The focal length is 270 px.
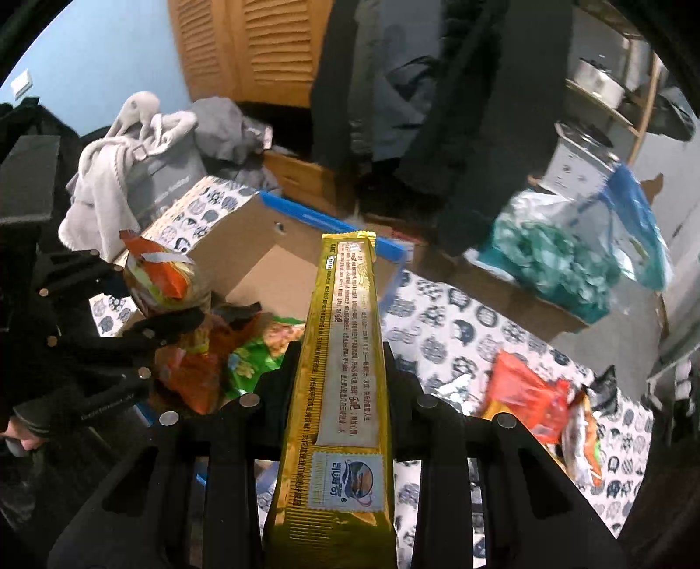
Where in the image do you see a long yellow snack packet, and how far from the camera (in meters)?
[346, 350], 0.096 meters

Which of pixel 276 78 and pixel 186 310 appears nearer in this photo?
pixel 186 310

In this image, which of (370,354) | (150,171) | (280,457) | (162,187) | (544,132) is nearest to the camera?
(280,457)

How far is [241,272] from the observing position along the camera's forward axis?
0.399 meters

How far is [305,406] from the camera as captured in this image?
0.077 meters

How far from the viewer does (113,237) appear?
1.290ft

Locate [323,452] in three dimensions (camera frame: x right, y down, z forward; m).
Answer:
(-0.004, 0.047, 0.064)

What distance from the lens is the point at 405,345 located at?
1.061ft

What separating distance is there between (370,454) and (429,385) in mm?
272

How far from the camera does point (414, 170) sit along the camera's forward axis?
0.564 m

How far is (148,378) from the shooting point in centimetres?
10.3

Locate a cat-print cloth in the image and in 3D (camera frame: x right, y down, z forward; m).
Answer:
(460,328), at (0.166, 0.063, 0.341)

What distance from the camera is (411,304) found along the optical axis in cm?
36.9

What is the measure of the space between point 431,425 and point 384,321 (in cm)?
29.7

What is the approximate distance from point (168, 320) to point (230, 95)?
953mm

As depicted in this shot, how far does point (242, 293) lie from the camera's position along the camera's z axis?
15.46 inches

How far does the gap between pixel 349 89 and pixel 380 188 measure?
1.261ft

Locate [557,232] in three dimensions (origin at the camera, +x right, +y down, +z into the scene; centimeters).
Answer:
(41.0, -9.6, 37.6)

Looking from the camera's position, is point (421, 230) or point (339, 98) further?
point (421, 230)
